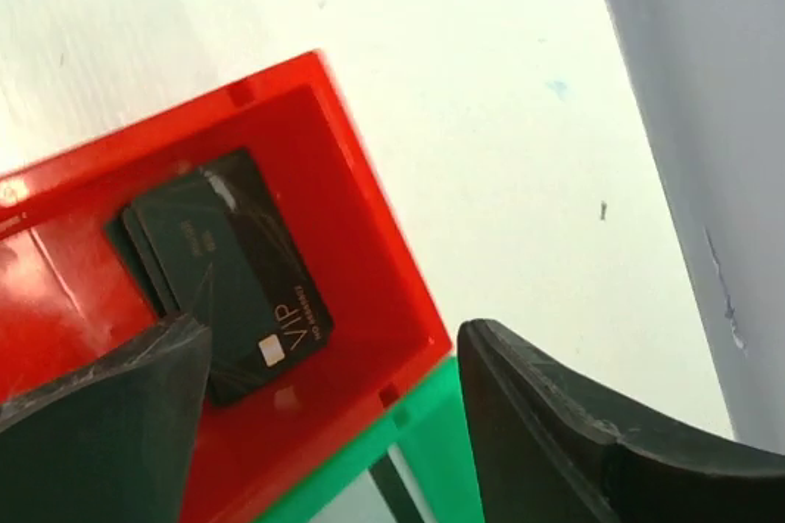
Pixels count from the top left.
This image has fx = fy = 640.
Could you tell me the width of the black card at (x=231, y=274)?
a) 0.19 meters b) 0.10 meters c) 0.03 meters d) 0.06 meters
Answer: d)
How long is the black card at (x=231, y=274), as best you can tell?
a) 0.02 meters b) 0.04 meters c) 0.17 meters d) 0.09 meters
Answer: d)
Give the depth of the black card at (x=231, y=274) relative to the camera.
a) 0.46 meters b) 0.84 meters c) 0.25 meters d) 1.53 meters
Answer: c)
